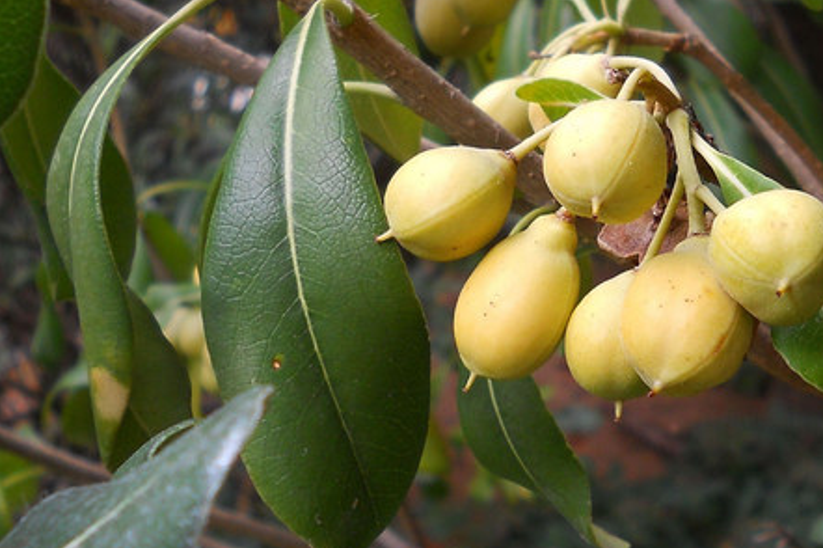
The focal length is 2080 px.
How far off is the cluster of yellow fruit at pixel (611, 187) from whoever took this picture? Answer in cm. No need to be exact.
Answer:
18 cm.
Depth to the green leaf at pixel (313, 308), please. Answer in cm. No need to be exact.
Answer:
19 cm.
